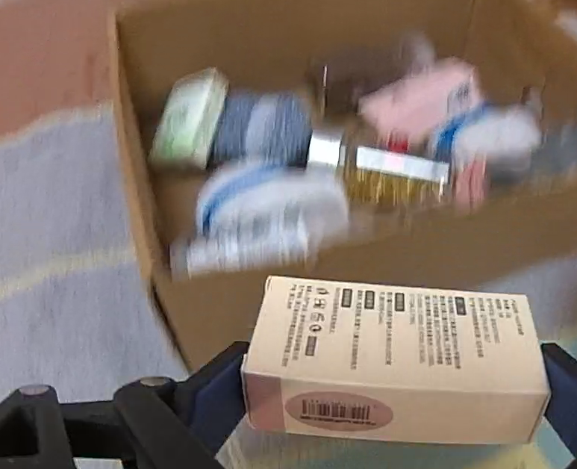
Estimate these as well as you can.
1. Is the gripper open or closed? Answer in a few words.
Partly open, gripping a carton
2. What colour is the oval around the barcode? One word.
Pink
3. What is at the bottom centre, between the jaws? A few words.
A small printed carton
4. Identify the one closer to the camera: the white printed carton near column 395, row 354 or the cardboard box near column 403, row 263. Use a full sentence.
Between the white printed carton near column 395, row 354 and the cardboard box near column 403, row 263, the one more in the foreground is the white printed carton.
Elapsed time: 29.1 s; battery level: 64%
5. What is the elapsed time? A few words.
29.1 s
